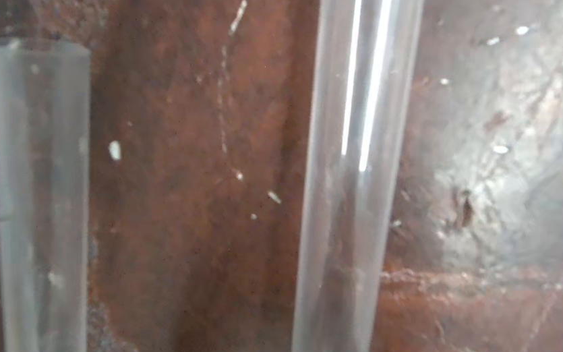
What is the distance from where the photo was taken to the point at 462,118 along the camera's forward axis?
0.261 ft

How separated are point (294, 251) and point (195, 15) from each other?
0.046 metres

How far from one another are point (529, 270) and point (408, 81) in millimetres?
42

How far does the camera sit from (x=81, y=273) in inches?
3.76

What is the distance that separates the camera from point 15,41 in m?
0.081

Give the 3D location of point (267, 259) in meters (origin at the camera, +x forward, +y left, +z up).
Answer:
(0.092, 0.003, -0.015)

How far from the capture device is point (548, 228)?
8.5 cm

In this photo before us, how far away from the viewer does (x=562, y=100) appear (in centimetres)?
7.7

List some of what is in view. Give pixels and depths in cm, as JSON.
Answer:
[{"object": "test tubes", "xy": [363, 165], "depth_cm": 8.2}]

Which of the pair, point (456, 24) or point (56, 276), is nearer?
point (456, 24)

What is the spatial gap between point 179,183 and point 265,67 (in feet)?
0.089

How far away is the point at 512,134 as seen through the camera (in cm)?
8.0

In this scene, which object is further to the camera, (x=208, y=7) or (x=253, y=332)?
(x=253, y=332)

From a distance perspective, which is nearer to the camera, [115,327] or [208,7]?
[208,7]

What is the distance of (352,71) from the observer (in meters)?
0.077

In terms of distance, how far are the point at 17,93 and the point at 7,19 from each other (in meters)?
0.013

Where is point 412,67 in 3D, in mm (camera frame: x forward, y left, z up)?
(77, -23, 18)

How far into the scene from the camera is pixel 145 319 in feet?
0.325
